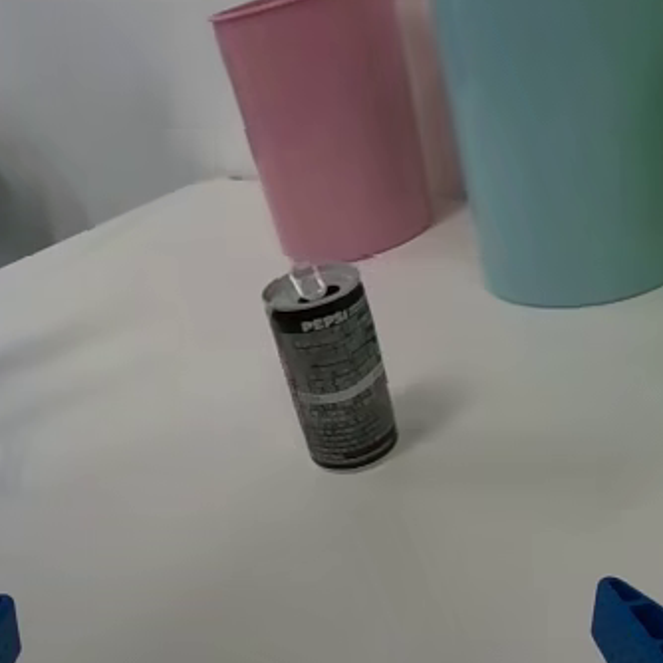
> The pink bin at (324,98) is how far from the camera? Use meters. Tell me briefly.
The pink bin at (324,98) lies at roughly 0.642 meters from the camera.
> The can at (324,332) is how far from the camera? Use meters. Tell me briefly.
The can at (324,332) lies at roughly 0.385 meters from the camera.
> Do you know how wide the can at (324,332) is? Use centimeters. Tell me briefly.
The physical width of the can at (324,332) comes out to 5.0 centimeters.
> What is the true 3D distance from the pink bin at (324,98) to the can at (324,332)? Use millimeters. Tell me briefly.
The straight-line distance between the pink bin at (324,98) and the can at (324,332) is 333 millimeters.
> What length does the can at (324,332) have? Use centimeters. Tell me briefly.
At its longest, the can at (324,332) measures roughly 10.9 centimeters.
